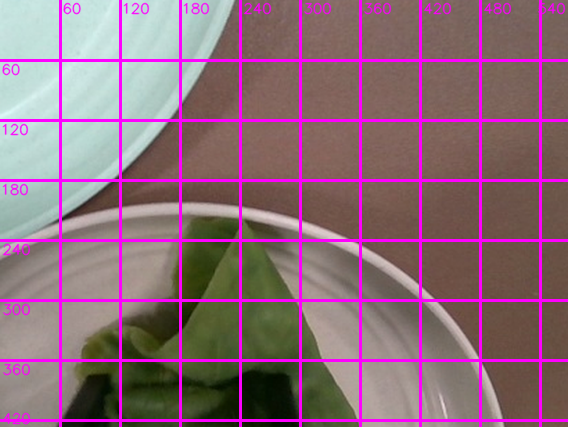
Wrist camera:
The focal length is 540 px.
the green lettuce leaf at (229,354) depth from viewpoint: 5.6 inches
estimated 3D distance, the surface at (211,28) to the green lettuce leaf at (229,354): 3.2 inches
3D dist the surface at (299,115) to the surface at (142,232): 2.2 inches
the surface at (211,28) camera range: 4.6 inches
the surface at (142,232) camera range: 5.5 inches
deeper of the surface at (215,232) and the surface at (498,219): the surface at (498,219)
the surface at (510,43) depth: 6.3 inches
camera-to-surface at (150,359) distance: 5.9 inches
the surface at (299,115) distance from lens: 6.1 inches
